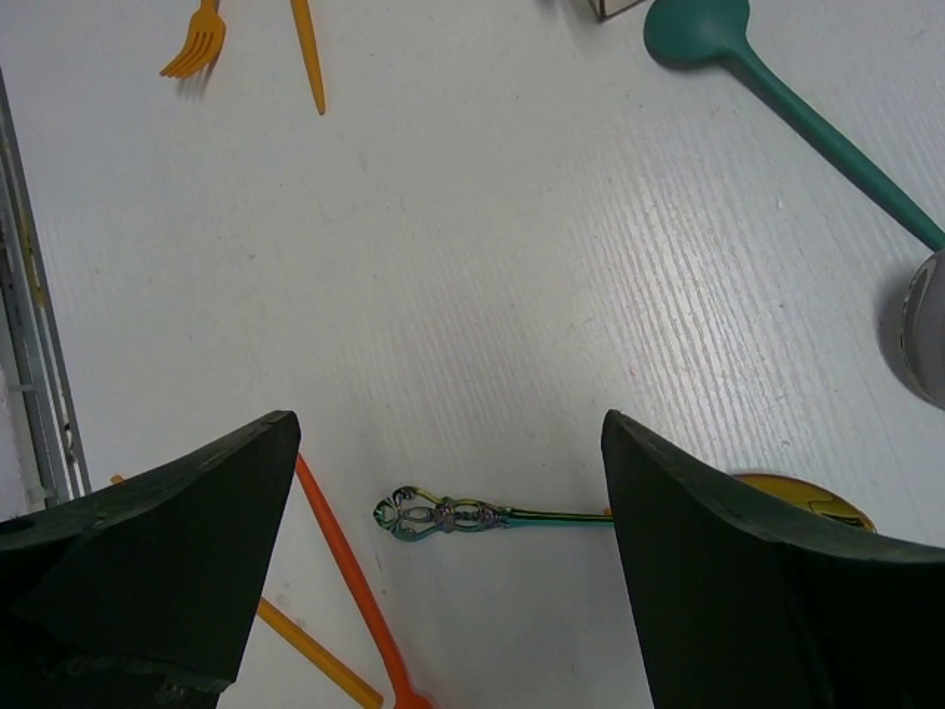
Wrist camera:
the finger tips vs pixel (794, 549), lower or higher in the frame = Higher.
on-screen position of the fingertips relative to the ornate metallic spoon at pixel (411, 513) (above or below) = Above.
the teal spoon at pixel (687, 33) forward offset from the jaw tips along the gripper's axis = 19.0 centimetres.
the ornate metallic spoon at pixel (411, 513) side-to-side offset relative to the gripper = Left by 2.3 centimetres.
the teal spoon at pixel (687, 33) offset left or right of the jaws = Right by 9.9 centimetres.
